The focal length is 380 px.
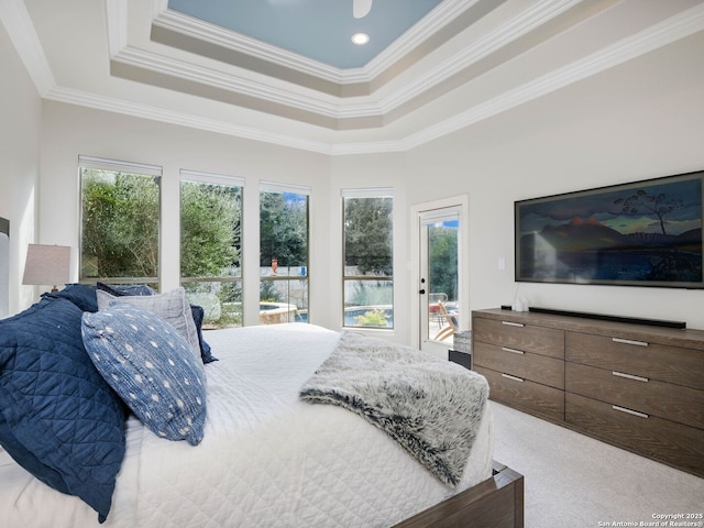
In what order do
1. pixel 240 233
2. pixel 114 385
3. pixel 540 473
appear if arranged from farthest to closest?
pixel 240 233 > pixel 540 473 > pixel 114 385

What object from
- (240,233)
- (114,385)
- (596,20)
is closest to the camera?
(114,385)

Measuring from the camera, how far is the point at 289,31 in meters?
3.22

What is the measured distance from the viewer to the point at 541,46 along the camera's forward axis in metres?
2.81

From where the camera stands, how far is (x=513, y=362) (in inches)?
120

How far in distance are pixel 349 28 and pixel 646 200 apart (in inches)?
104

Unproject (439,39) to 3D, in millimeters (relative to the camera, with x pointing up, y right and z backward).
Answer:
(1855, 721, -3135)

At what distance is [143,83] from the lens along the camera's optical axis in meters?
3.35

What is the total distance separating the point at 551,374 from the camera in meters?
2.78

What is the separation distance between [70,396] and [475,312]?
301cm

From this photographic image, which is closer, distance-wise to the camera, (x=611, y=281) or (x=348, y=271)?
(x=611, y=281)

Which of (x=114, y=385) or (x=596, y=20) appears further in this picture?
(x=596, y=20)

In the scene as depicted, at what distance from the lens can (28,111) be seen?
2.94m

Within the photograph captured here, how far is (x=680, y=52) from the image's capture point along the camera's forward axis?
2.55 meters

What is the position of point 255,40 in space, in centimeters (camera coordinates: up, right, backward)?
(197, -85, -334)

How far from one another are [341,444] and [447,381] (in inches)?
21.2

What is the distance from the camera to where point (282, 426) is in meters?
1.19

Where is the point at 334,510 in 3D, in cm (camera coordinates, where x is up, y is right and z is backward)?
(-76, -5, -116)

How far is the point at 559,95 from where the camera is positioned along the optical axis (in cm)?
322

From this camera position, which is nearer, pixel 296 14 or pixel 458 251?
pixel 296 14

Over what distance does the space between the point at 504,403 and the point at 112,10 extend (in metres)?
4.06

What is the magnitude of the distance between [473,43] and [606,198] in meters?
1.60

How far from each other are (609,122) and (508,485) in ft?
9.00
